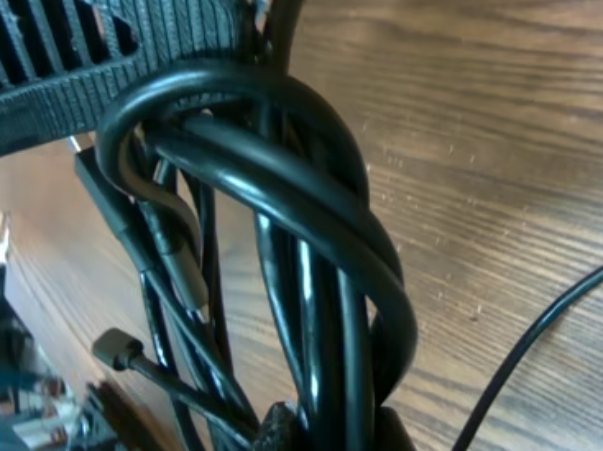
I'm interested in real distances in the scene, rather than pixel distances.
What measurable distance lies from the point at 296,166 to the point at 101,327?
1.827ft

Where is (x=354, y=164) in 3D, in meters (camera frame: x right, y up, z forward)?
(0.009, 0.010, 0.085)

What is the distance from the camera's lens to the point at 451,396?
251 mm

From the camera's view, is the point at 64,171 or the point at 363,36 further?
the point at 64,171

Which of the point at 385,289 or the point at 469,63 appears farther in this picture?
the point at 469,63

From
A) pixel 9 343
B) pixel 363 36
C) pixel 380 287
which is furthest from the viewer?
pixel 9 343

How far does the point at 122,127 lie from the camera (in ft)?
0.272

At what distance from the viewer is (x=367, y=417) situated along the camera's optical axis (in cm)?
7.8

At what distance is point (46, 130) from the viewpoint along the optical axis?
0.288ft

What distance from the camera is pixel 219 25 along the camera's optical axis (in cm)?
7.3

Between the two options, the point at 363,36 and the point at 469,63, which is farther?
the point at 363,36

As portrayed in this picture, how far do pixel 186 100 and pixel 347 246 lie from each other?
0.031 m

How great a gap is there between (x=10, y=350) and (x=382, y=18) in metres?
3.790

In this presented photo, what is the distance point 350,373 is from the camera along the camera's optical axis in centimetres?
7.8

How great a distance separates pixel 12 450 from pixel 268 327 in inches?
65.80

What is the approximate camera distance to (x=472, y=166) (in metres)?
0.244

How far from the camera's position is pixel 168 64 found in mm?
77

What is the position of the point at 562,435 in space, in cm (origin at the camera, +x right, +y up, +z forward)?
(10.8, -8.7, 20.9)

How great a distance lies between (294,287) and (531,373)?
0.180 meters

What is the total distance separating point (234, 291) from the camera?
1.288 feet

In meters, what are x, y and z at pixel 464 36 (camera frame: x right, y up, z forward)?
(0.078, 0.090, 0.249)

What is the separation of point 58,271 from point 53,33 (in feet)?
2.177

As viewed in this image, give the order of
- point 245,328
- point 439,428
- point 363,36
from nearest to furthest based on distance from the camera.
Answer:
point 439,428 → point 363,36 → point 245,328
